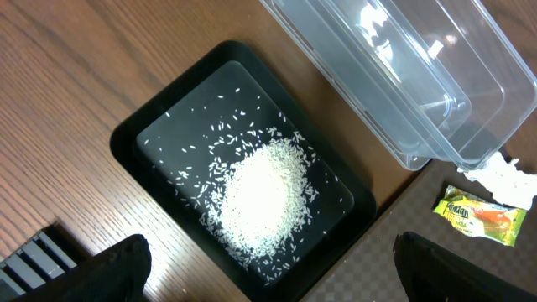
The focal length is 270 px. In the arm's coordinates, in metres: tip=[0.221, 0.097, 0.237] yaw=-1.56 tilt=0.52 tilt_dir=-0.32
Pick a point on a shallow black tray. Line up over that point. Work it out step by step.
Shallow black tray: pixel (170, 122)
Spot straight below the gripper: (233, 185)
Offset right in the image ≈ -0.075 m
Offset up in the image ≈ 0.074 m
Image right, in the arm's axes = (cos(yaw), sin(yaw)) = (cos(-1.56), sin(-1.56)) = (0.011, -1.000)
Image up, in the arm's axes = (-sin(yaw), cos(yaw)) = (1.000, 0.011)
Move = offset right * image right + offset up * image up = -0.075 * (0.011, -1.000) + 0.074 * (1.000, 0.011) = (0.073, 0.076) m
New position = tip + move = (0.221, 0.097) + (0.073, 0.076) = (0.294, 0.173) m
Length of the move = sqrt(0.073^2 + 0.076^2) = 0.105 m
Lined up before the move (within 0.02 m)? 0.105 >= 0.02, so no
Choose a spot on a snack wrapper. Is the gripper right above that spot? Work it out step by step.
Snack wrapper: pixel (483, 219)
Spot straight below the gripper: (233, 185)
Offset right in the image ≈ 0.348 m
Offset up in the image ≈ -0.049 m
Image right, in the arm's axes = (cos(yaw), sin(yaw)) = (cos(-1.56), sin(-1.56)) = (0.011, -1.000)
Image up, in the arm's axes = (-sin(yaw), cos(yaw)) = (1.000, 0.011)
Move = offset right * image right + offset up * image up = 0.348 * (0.011, -1.000) + (-0.049) * (1.000, 0.011) = (-0.045, -0.349) m
New position = tip + move = (0.221, 0.097) + (-0.045, -0.349) = (0.176, -0.252) m
Length of the move = sqrt((-0.045)^2 + (-0.349)^2) = 0.352 m
Lined up (within 0.02 m)? 0.352 >= 0.02, so no
